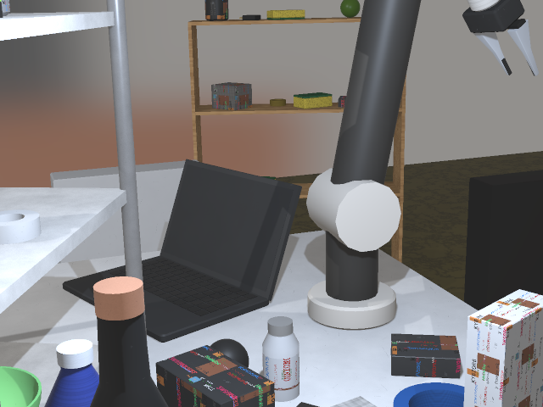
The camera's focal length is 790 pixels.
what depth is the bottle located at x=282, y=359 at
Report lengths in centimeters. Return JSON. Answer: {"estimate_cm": 92}
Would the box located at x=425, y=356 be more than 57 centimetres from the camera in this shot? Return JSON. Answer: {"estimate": true}
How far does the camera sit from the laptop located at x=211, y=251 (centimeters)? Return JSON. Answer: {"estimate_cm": 134}
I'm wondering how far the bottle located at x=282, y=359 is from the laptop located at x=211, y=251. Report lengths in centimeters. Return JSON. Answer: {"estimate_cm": 44}
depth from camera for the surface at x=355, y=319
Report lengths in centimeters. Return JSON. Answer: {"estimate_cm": 113}
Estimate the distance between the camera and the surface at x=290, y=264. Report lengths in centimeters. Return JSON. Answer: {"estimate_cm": 141}
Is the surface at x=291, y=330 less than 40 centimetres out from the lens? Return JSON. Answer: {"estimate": false}
